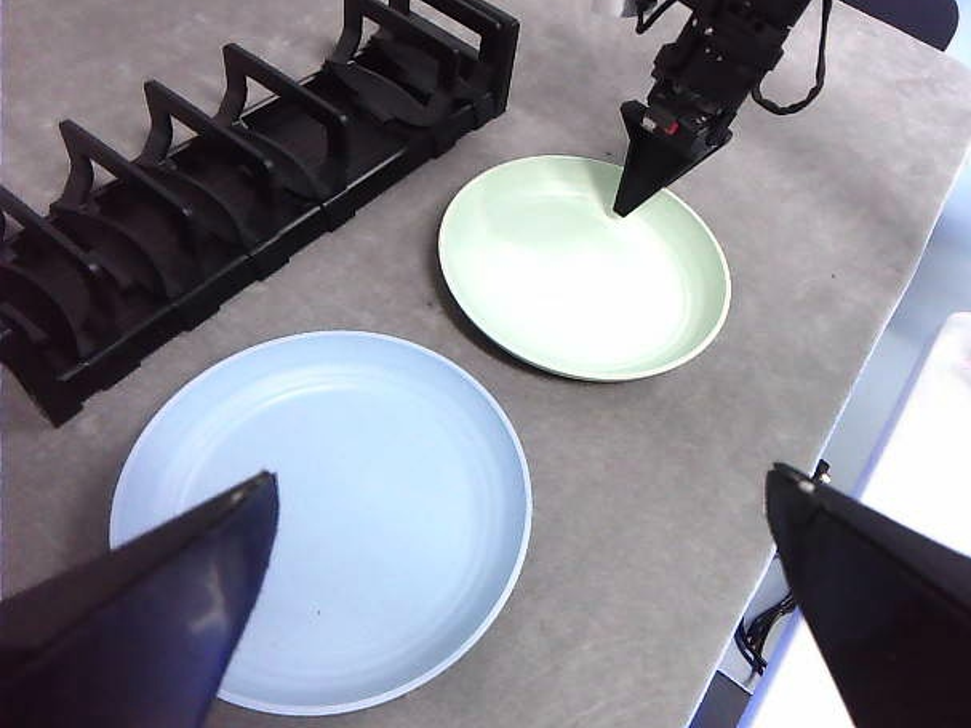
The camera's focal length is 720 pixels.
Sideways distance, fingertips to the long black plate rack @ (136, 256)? 8.9 in to the left.
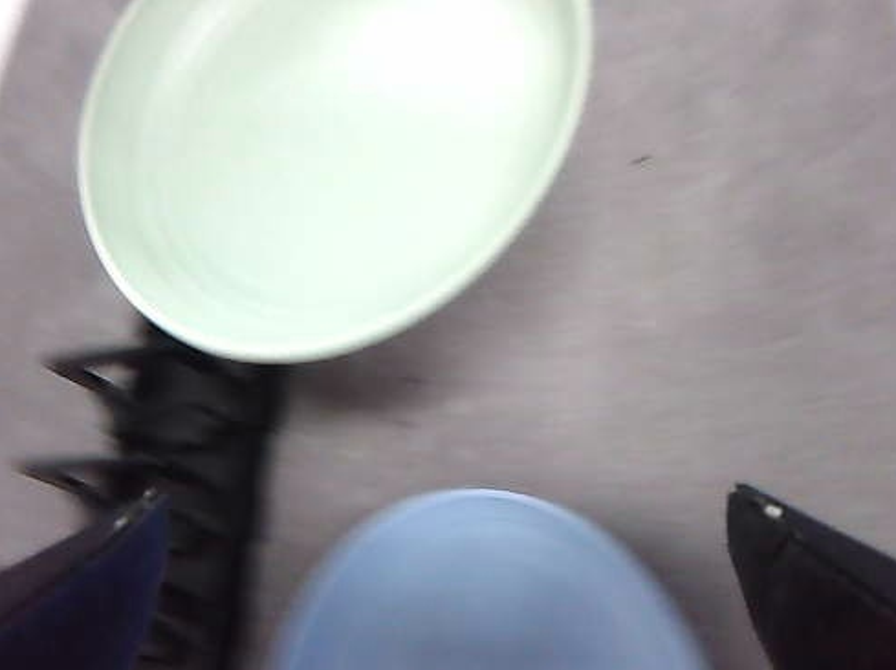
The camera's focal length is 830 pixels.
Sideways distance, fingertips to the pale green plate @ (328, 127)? 2.0 in to the left.
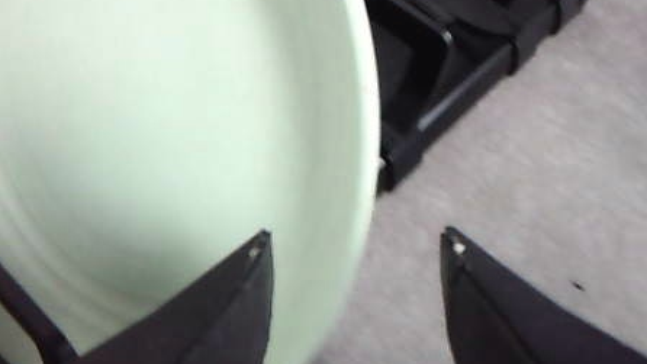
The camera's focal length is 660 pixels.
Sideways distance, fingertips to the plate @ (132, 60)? 2.7 in to the left.
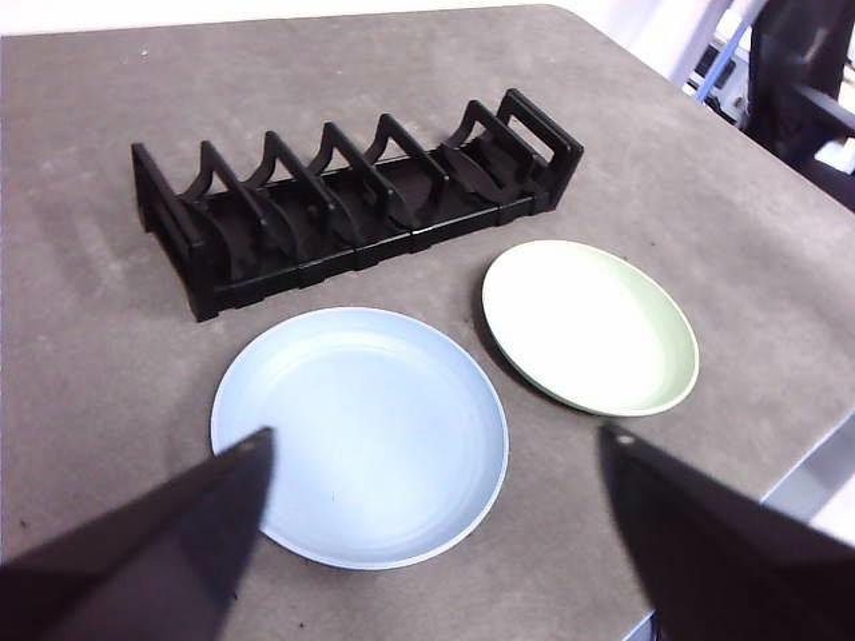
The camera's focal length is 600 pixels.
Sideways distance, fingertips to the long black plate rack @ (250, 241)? 6.0 in to the left.
